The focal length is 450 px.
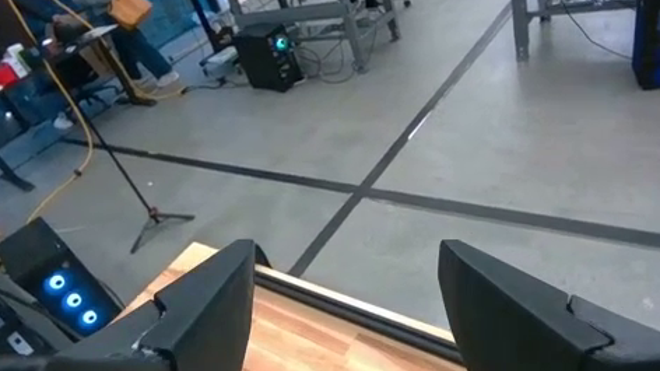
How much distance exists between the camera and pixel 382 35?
164.66 inches

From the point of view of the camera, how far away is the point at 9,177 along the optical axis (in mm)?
4177

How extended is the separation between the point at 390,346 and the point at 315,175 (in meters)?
2.095

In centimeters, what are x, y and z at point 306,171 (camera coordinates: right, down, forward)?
(-14.3, -8.6, 279.4)

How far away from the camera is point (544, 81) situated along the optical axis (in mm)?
2793

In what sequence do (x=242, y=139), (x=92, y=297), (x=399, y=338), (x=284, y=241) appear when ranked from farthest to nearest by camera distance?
1. (x=242, y=139)
2. (x=284, y=241)
3. (x=92, y=297)
4. (x=399, y=338)

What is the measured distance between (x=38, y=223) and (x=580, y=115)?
9.073 ft

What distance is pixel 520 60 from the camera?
3.083 meters

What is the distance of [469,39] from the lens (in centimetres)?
358.9

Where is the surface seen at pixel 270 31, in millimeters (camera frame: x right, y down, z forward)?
(-480, -1238, 3657)

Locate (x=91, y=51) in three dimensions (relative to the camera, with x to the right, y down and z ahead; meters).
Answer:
(-2.463, -1.387, 4.606)

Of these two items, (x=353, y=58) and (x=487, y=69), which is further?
(x=353, y=58)

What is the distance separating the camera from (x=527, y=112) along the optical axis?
8.505 ft

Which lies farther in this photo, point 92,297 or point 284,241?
point 284,241

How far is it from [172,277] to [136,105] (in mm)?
4419

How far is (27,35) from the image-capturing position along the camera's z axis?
390.8 centimetres

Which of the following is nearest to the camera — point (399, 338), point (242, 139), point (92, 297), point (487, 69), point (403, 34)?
point (399, 338)

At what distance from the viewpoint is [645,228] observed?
69.47 inches

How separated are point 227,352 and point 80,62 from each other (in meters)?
5.558

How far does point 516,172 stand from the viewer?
2228 millimetres

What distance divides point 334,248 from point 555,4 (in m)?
2.253

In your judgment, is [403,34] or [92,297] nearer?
[92,297]

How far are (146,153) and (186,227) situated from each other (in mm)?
1328
